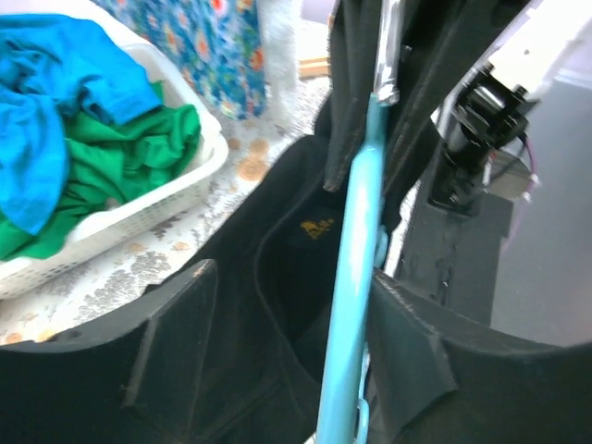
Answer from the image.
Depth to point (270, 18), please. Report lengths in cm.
About 35.6 cm.
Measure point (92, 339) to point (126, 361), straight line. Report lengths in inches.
About 0.3 in.
